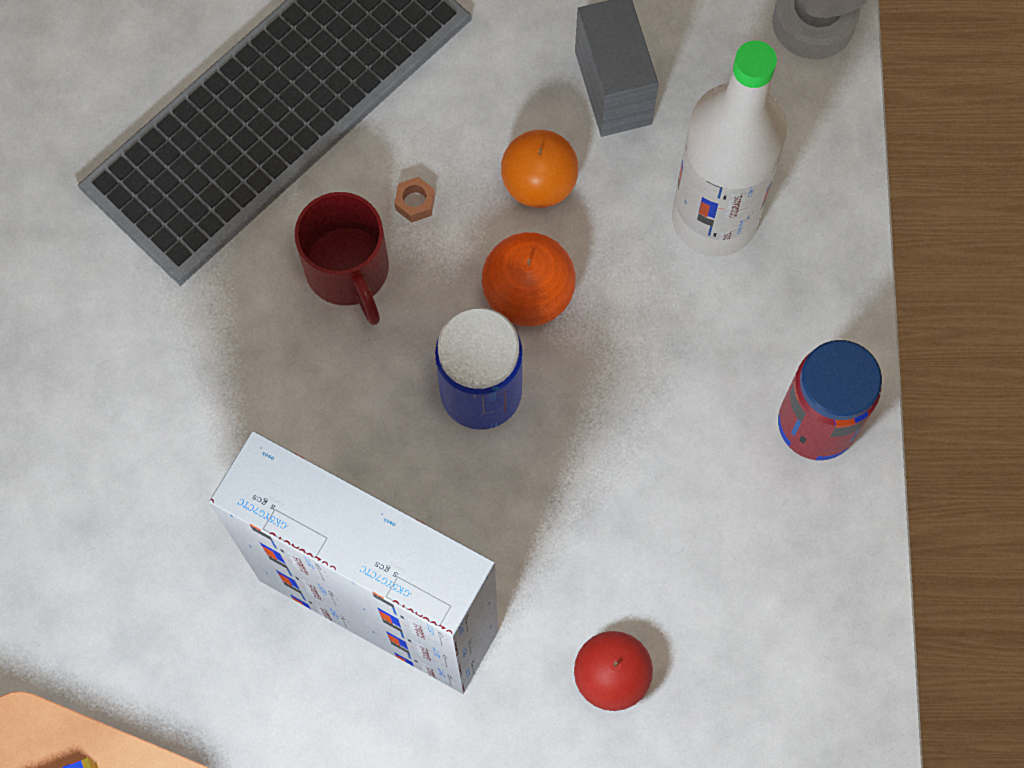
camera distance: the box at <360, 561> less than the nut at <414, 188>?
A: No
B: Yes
B
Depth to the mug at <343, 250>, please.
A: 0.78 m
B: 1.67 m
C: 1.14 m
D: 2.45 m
B
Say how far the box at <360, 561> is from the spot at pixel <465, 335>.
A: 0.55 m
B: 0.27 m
B
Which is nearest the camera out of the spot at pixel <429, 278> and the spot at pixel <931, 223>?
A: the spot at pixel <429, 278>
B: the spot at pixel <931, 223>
A
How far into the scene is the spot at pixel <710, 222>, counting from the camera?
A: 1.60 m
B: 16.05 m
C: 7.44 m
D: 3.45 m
A
